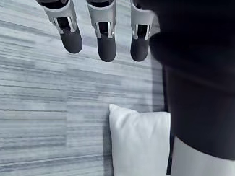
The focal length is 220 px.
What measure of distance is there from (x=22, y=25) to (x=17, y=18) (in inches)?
0.78

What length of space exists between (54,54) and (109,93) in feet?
0.659

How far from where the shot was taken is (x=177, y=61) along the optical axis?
58 millimetres

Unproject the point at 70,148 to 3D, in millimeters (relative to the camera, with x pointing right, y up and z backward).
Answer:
(-127, -168, -633)

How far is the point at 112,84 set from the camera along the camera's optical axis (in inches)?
28.83

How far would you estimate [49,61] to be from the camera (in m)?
0.642

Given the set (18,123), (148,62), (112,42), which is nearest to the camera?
(112,42)

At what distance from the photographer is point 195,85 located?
58mm

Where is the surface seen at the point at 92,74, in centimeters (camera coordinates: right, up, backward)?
(-7.4, 4.2, -70.2)

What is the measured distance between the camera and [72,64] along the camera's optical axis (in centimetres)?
67.5

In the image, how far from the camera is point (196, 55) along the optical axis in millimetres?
54

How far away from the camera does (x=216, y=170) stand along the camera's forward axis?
0.065 meters

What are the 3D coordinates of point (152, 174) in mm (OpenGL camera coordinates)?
(100, -248, -620)

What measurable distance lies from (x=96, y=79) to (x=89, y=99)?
0.072 metres

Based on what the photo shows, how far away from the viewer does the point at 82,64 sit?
0.690 metres

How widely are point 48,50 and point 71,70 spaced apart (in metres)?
0.082

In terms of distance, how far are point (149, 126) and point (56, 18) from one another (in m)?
0.541

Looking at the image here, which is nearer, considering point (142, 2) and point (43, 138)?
point (142, 2)

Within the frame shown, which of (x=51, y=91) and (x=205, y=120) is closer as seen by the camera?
(x=205, y=120)

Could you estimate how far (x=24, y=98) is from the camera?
1.958 ft

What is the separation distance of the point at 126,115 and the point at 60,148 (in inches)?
8.20

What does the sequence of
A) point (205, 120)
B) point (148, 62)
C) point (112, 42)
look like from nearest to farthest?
point (205, 120) < point (112, 42) < point (148, 62)
